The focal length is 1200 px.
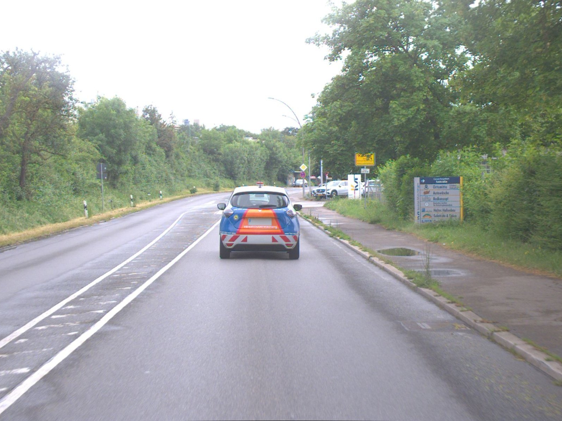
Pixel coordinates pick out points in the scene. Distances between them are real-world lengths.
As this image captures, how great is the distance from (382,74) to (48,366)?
32.2 meters

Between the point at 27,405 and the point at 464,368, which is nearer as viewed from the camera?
the point at 27,405

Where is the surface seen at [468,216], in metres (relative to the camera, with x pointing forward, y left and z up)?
(35.33, -5.50, -0.19)

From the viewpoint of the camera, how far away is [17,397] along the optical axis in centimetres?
860

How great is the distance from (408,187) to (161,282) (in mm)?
31656

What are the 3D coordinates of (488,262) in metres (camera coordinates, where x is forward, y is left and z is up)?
(22.27, -3.84, -0.97)

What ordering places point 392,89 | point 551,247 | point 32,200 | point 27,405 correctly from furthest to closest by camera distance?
point 32,200 > point 392,89 > point 551,247 > point 27,405

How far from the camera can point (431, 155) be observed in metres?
44.3

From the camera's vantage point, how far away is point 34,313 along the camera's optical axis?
14.4 meters

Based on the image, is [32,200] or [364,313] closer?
[364,313]

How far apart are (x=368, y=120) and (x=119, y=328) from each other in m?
30.9

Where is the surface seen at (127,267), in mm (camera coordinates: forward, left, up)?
(22333, 2843, -1054)

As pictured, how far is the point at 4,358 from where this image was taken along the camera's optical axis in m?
10.5

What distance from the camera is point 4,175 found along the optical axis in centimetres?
4820

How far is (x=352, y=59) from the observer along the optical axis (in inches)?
1646

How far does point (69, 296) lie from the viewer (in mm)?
16623

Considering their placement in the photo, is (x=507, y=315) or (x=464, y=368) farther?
(x=507, y=315)

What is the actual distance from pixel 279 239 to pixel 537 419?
54.1 ft

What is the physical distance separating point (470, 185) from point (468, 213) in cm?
119

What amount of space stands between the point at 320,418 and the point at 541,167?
1902 centimetres

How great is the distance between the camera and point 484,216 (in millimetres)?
34408

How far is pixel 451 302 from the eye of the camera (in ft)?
50.9

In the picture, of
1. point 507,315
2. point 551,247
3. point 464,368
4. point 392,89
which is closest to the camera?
point 464,368
